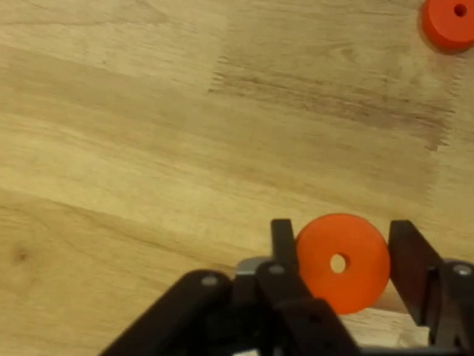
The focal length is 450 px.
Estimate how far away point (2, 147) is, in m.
0.242
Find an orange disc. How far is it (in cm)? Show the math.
Pixel: (340, 234)
Edges: (337, 213), (351, 312)
Size in pixels = sqrt((351 - 337)^2 + (312 - 213)^2) = 100 px
Physical size ≈ 3.6 cm
Depth = focal length * physical size / size in pixels = 450 * 3.6 / 100 = 16.2 cm
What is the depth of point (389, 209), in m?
0.246
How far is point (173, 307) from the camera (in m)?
0.107
